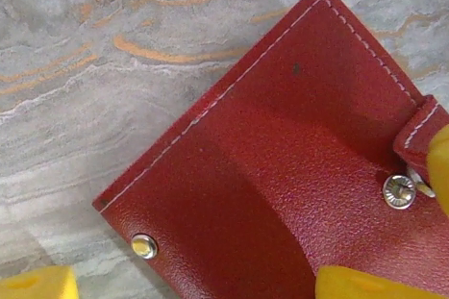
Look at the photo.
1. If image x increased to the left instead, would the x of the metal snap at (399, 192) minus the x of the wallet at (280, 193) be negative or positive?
negative
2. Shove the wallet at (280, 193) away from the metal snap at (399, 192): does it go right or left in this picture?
left
